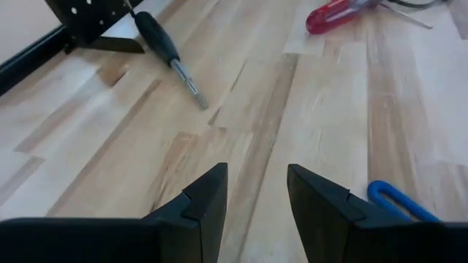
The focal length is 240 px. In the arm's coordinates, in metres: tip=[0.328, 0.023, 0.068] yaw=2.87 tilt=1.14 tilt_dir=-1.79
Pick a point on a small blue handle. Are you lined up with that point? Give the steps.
Small blue handle: at (396, 198)
Going straight down, the gripper lands at: (263, 229)
Error right in the picture ≈ 0.087 m
Error up in the picture ≈ 0.013 m
Picture right, in the arm's axes = (cos(yaw), sin(yaw)) = (cos(2.87), sin(2.87)) = (-0.963, 0.268)
Picture up, in the arm's axes = (-sin(yaw), cos(yaw)) = (-0.268, -0.963)
Move = error right × picture right + error up × picture up = 0.087 × (-0.963, 0.268) + 0.013 × (-0.268, -0.963) = (-0.087, 0.011) m
New position = tip + move = (0.328, 0.023) + (-0.087, 0.011) = (0.241, 0.034) m
Length of the move = √((-0.087)² + 0.011²) = 0.088 m
Lined up (within 0.02 m)? 0.088 ≥ 0.02, so no
